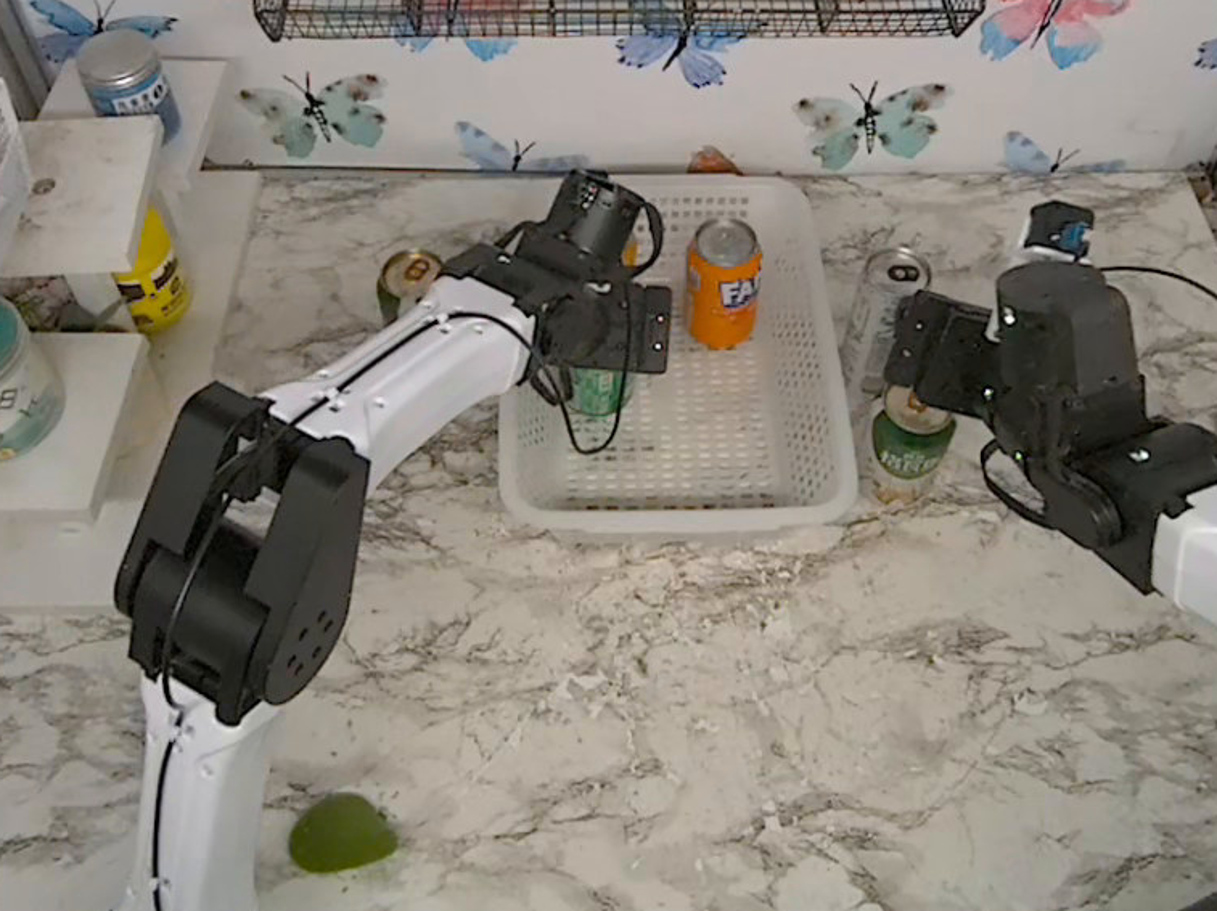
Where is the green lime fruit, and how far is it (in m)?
(352, 825), 0.821 m
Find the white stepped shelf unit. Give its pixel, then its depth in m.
(182, 172), 1.021 m
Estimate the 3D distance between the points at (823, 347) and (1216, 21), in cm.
51.7
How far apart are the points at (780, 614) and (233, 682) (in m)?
0.506
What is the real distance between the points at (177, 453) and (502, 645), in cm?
43.4
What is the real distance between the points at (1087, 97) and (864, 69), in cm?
22.3
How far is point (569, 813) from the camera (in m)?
0.842
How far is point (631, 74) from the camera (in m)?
1.172
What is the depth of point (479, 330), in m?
0.670
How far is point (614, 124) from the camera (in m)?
1.209
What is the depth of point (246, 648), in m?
0.537
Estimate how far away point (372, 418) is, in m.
0.582
